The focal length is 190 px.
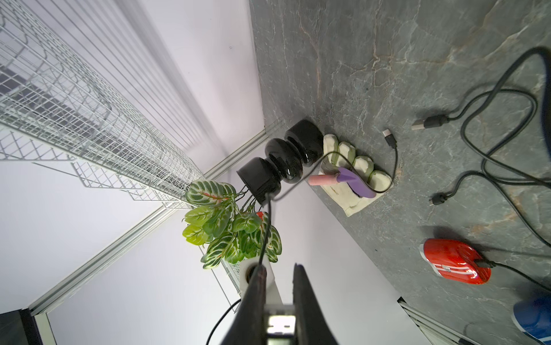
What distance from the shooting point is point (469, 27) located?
0.450 ft

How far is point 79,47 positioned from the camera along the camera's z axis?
0.938ft

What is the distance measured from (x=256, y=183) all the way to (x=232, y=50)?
11.55 inches

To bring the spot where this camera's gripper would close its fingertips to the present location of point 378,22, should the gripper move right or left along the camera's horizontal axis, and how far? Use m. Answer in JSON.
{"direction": "right", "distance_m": 0.097}

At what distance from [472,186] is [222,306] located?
2.350 feet

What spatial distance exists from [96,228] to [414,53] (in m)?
0.82

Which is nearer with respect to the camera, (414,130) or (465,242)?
(414,130)

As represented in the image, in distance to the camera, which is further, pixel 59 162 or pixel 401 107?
pixel 59 162

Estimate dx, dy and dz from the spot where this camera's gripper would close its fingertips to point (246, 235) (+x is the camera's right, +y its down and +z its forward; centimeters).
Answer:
(-5.2, 5.7, 23.3)

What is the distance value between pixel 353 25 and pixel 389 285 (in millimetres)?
705

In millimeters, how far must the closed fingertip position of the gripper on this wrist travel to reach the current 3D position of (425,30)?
208

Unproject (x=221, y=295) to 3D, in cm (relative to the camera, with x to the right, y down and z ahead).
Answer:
(-18.8, 40.3, 65.2)

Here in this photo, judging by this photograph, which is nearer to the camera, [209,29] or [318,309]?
[318,309]

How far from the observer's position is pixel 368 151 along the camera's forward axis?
1.011 ft

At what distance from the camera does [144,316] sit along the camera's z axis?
0.65m

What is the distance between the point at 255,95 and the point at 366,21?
0.45m

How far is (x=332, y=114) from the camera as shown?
1.084 ft

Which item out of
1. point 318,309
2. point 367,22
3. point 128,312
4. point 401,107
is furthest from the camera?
point 128,312

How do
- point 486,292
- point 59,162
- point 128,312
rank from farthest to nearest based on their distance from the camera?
point 128,312 > point 59,162 > point 486,292

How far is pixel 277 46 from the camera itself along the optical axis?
348 millimetres

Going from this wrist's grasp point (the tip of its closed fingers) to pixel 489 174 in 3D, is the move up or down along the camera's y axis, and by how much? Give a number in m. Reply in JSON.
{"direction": "up", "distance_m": 0.045}

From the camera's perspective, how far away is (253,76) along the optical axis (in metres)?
0.54

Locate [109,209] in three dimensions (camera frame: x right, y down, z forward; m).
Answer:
(-0.484, 0.112, 0.556)

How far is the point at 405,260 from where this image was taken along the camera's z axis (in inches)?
16.64

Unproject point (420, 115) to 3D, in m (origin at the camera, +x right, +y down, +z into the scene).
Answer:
(0.152, -0.051, 0.205)

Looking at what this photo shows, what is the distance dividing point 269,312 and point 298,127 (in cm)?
36.8

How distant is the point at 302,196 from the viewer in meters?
0.72
